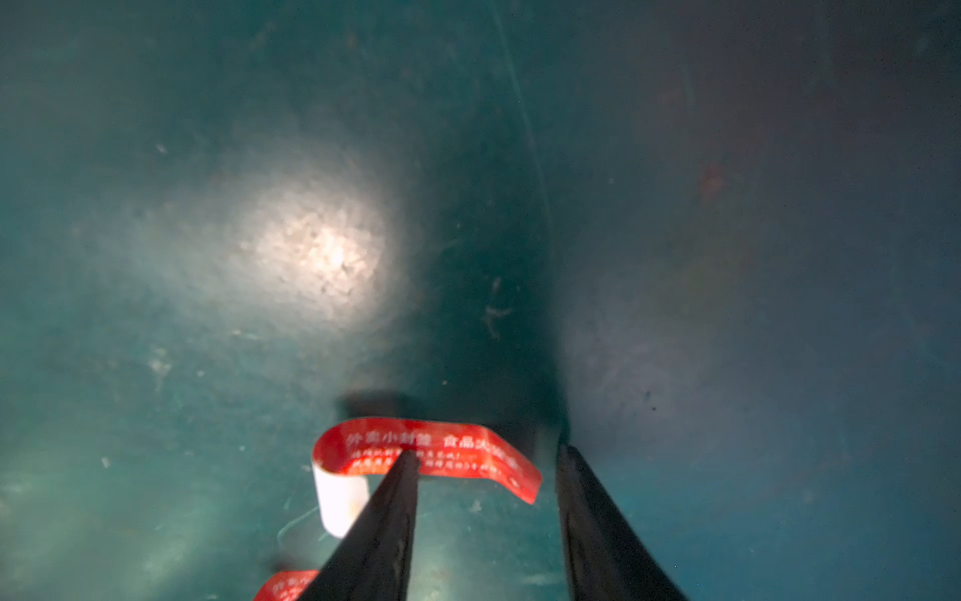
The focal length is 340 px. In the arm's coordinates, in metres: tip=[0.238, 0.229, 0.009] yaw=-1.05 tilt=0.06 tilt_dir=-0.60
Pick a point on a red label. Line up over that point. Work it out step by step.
Red label: at (458, 449)
Spot straight below the gripper: (483, 474)
Offset right in the picture ≈ -0.007 m
Offset up in the picture ≈ 0.011 m
Picture right, in the arm's axes = (cos(yaw), sin(yaw)) = (cos(-1.05), sin(-1.05)) = (0.498, -0.867)
Picture up, in the arm's axes = (-sin(yaw), cos(yaw)) = (0.867, 0.498)
Move = offset right * picture right + offset up * picture up = -0.007 * (0.498, -0.867) + 0.011 * (0.867, 0.498) = (0.006, 0.012) m
Goal = tip + move = (0.238, 0.229) + (0.006, 0.012) = (0.244, 0.241) m
Distance to move = sqrt(0.006^2 + 0.012^2) = 0.013 m
Lined up to begin with (within 0.02 m)? 0.013 < 0.02, so yes
